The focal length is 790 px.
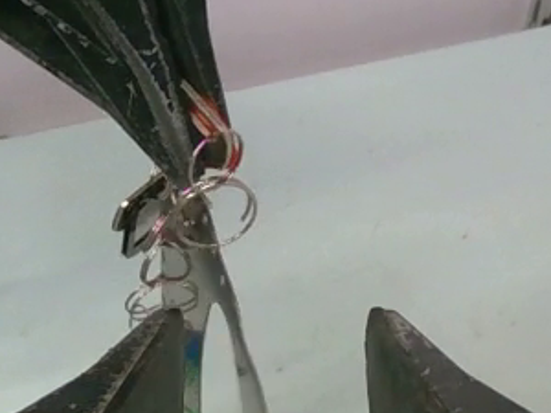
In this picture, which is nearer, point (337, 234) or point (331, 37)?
point (337, 234)

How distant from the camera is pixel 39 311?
54.9 centimetres

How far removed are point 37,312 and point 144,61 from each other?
0.41 metres

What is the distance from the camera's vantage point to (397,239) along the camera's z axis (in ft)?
2.00

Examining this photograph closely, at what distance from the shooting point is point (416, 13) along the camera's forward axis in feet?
2.93

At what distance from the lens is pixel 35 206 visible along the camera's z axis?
63.9cm

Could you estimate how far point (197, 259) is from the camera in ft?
0.66

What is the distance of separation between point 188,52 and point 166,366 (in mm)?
88

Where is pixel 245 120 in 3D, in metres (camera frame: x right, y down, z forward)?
(-0.028, -0.080, 0.740)

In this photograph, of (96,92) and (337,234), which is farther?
(337,234)

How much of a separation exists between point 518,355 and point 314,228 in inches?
7.23

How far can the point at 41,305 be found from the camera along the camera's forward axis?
0.55m

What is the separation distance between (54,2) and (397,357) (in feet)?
0.40

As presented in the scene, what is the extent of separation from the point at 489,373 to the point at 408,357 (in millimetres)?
421

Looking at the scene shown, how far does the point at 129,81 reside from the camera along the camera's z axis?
0.19 metres

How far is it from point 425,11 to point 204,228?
2.478 feet

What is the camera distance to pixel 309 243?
604mm

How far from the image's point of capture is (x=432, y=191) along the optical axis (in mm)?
657

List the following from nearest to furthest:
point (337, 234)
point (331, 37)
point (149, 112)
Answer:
point (149, 112)
point (337, 234)
point (331, 37)

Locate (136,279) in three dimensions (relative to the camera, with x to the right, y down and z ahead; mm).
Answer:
(-100, 53, 570)

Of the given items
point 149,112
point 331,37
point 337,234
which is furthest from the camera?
point 331,37

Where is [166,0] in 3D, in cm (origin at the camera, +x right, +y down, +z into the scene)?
(-2.4, -4.5, 17.6)
